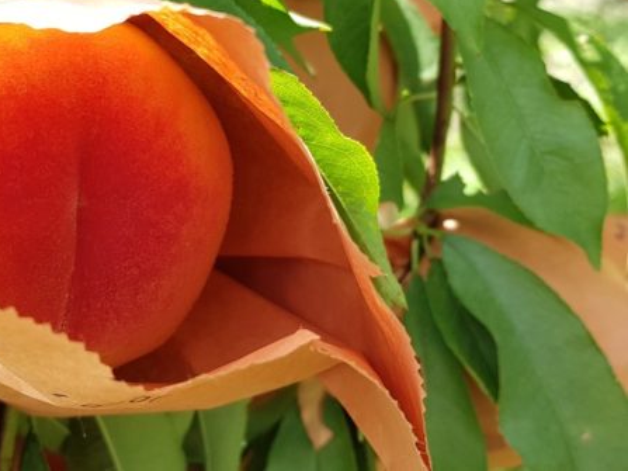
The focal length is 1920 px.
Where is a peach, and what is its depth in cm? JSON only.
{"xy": [54, 179], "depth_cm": 38.4}
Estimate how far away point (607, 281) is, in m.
0.56
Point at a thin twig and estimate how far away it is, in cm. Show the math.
Position in the image: (439, 137)
Edges: (413, 269), (447, 24)
Apparent size = sqrt((447 - 413)**2 + (269 - 24)**2) = 247 px
Real size ~ 7.6 cm
Depth = focal length * real size / apparent size = 1920 * 7.6 / 247 = 59.1 cm
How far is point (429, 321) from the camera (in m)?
0.55
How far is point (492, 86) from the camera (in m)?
0.55
